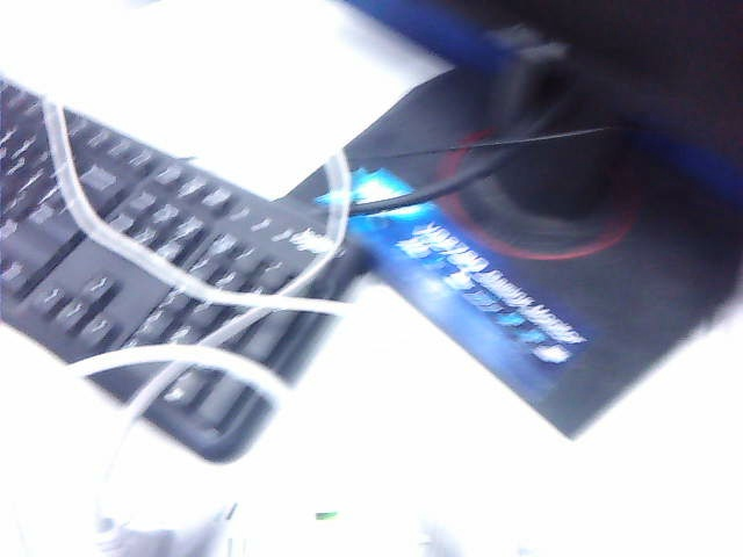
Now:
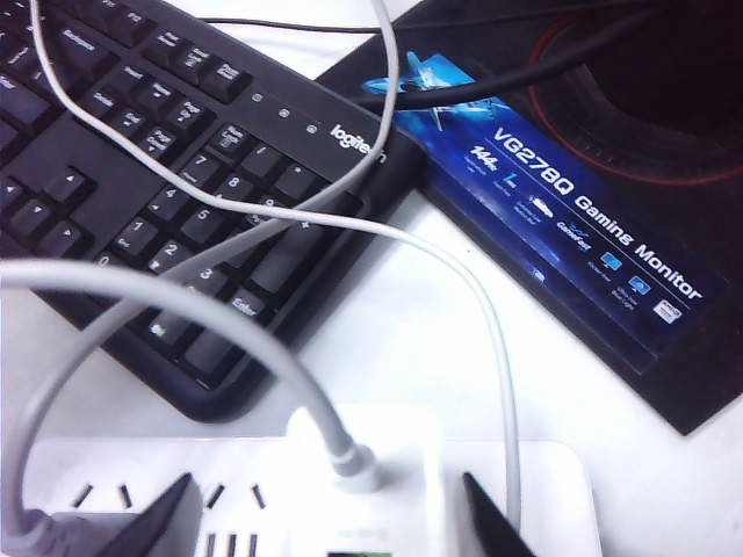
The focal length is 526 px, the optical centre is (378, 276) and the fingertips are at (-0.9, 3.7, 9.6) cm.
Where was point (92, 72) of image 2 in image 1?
[115, 198]
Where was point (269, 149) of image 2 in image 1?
[255, 251]
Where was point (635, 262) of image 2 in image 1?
[533, 318]
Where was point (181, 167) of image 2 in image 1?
[190, 267]
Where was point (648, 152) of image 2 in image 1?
[539, 236]
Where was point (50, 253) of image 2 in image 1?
[90, 341]
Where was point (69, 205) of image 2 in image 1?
[102, 303]
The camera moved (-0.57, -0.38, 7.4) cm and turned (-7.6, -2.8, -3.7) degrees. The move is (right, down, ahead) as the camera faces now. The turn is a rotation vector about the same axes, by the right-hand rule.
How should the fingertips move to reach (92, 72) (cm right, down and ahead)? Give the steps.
Same point in image 1: (115, 198)
Lens distortion: small
Without the rotation = (115, 198) rotated by (7.6, 2.8, 3.7) degrees = (147, 111)
Shift in x = 147 - 92 = 55 px
Pixels from centre = 147 - 378 = -231 px
Depth = (focal length · move right - pixels from centre · move ahead) / shift = (526 · (-0.57) - (-231) · 7.4) / 55 = (-299.82 - (-1709.4)) / 55 = 1409.58 / 55 = 25.6 cm
Right of the camera = (x - centre x) · depth / focal length = (92 - 378) · 25.6 / 526 = -13.9 cm
Down from the camera = (y - centre y) · depth / focal length = (72 - 276) · 25.6 / 526 = -9.9 cm
From the fingertips = (right, down, depth) - fingertips = (-13.9, -9.9, 25.6) - (-0.9, 3.7, 9.6) = (-13.0, -13.6, 16.0) cm
Is that point where the fingertips would close? no
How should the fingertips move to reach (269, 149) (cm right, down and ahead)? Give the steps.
Same point in image 1: (255, 251)
Lens distortion: small
Without the rotation = (255, 251) rotated by (7.6, 2.8, 3.7) degrees = (284, 174)
Shift in y = 174 - 149 = 25 px
Pixels from centre = 174 - 276 = -102 px
Depth = (focal length · move down - pixels from centre · move ahead) / shift = (526 · (-0.38) - (-102) · 7.4) / 25 = (-199.88 - (-754.8)) / 25 = 554.92 / 25 = 22.2 cm
Right of the camera = (x - centre x) · depth / focal length = (269 - 378) · 22.2 / 526 = -4.6 cm
Down from the camera = (y - centre y) · depth / focal length = (149 - 276) · 22.2 / 526 = -5.4 cm
From the fingertips = (right, down, depth) - fingertips = (-4.6, -5.4, 22.2) - (-0.9, 3.7, 9.6) = (-3.7, -9.1, 12.6) cm
Is that point where the fingertips would close? no
